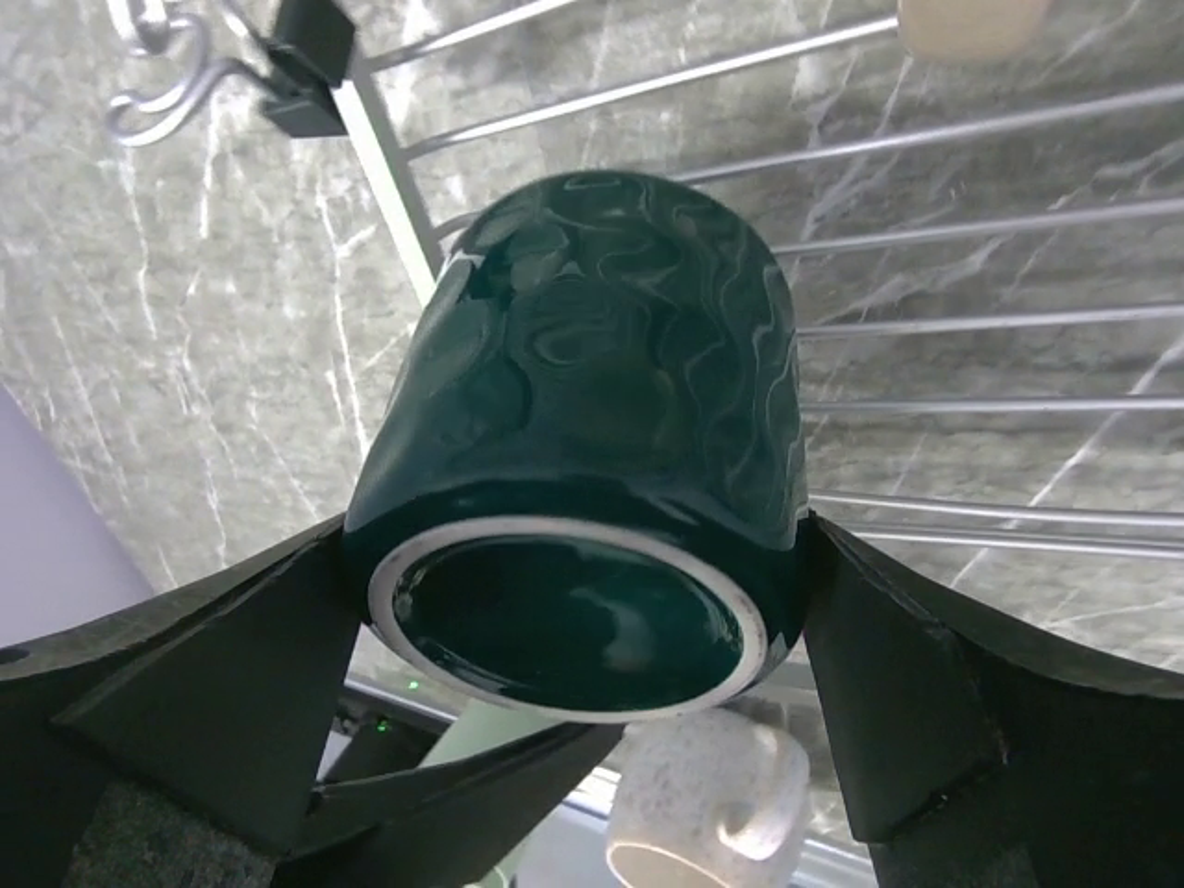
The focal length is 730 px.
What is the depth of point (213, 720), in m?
0.09
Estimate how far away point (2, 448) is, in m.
0.56
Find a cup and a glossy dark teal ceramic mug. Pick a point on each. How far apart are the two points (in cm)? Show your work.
Cup: at (713, 790), depth ≈ 33.5 cm
Glossy dark teal ceramic mug: at (578, 507), depth ≈ 10.4 cm
Difference across the image ≈ 16.2 cm
Depth difference = 33.5 − 10.4 = 23.1 cm
Total distance = √(difference across the image² + depth difference²) = √(16.2² + 23.1²) = 28.2 cm
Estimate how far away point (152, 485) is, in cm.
53.5
